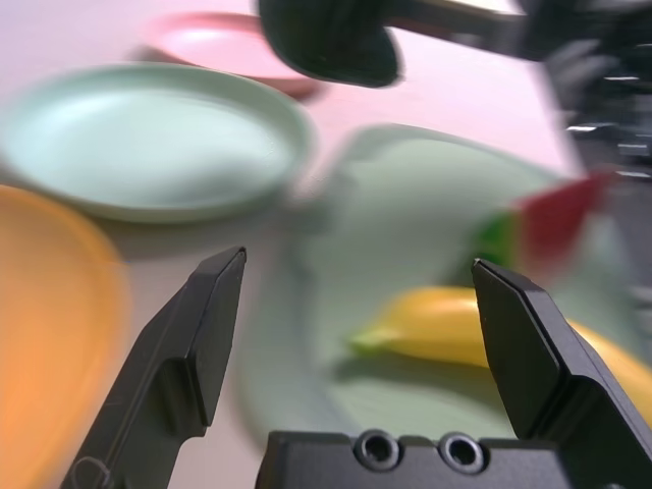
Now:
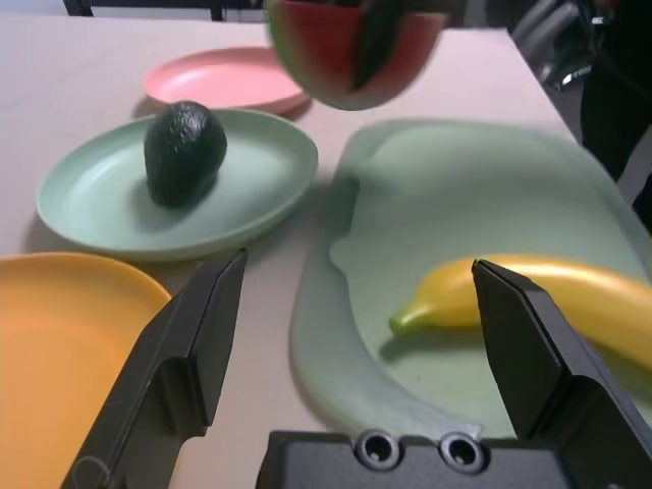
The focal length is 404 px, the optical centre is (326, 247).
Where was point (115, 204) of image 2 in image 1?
[84, 147]
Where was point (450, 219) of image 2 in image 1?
[436, 241]
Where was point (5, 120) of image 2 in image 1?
out of view
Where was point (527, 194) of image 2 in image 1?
hidden
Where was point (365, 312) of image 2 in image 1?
[323, 321]
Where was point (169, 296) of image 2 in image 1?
[111, 260]
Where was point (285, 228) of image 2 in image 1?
[261, 213]
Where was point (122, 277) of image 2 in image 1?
[65, 228]
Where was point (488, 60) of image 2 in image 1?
[509, 90]
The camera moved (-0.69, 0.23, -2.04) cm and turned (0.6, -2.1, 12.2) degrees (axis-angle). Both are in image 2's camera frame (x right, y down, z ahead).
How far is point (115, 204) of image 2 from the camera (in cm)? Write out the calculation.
Match in image 1: (84, 147)
Lens distortion: small
Corrected for the turn = (84, 147) rotated by (-0.6, 2.1, -12.2) degrees = (89, 204)
Disparity in x = 89 - 115 = -26 px
Pixels from centre = 89 - 326 = -237 px
Depth = (focal length * move right - pixels from centre * move ahead) / disparity = (404 * (-0.69) - (-237) * (-2.04)) / (-26) = (-278.76 - 483.48) / (-26) = -762.24 / (-26) = 29.3 cm
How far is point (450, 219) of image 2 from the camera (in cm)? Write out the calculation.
Match in image 1: (436, 241)
Lens distortion: small
Corrected for the turn = (436, 241) rotated by (-0.6, 2.1, -12.2) degrees = (449, 220)
Disparity in x = 449 - 450 = -1 px, too small to triangulate
Depth: about 28.2 cm
